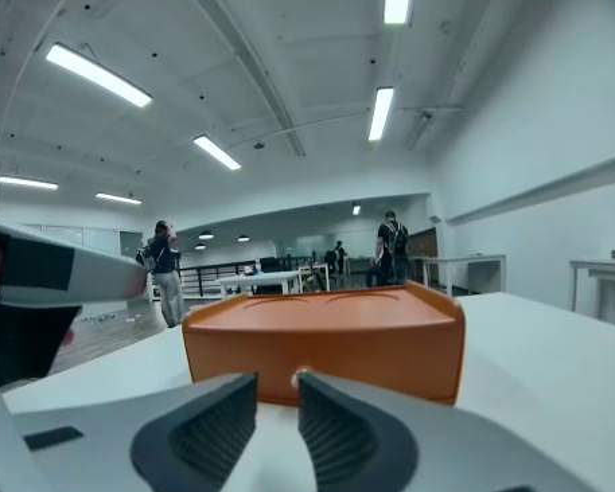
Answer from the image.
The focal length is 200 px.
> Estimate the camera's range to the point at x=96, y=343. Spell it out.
One hundred seventy-four centimetres.
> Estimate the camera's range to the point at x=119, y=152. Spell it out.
Three hundred six centimetres.
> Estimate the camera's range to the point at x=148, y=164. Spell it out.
Three hundred eighty-five centimetres.
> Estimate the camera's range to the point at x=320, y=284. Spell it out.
Two hundred ninety-four centimetres.
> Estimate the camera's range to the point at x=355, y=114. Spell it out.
Three hundred twenty centimetres.
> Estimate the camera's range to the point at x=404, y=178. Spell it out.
Four hundred thirty-four centimetres.
